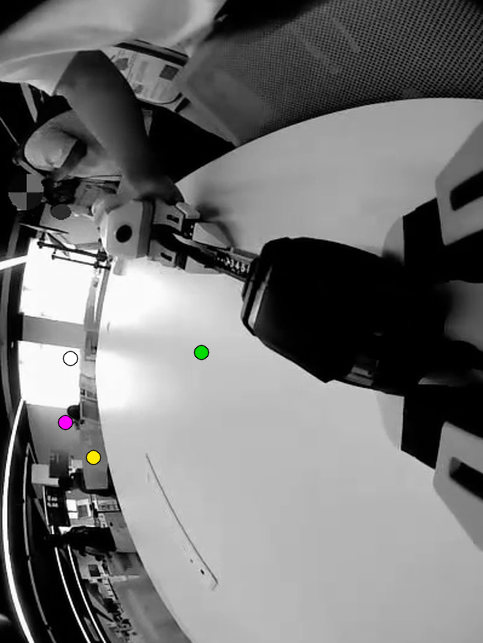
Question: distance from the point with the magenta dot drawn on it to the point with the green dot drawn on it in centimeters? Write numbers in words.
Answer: six hundred forty-seven centimetres

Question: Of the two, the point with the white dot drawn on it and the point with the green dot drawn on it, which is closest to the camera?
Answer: the point with the green dot drawn on it

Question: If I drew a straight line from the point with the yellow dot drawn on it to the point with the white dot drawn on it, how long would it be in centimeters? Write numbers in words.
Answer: four hundred thirteen centimetres

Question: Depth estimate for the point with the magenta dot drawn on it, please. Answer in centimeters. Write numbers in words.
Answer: four hundred sixty-six centimetres

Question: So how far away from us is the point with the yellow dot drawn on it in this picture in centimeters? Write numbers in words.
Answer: one hundred fifty-six centimetres

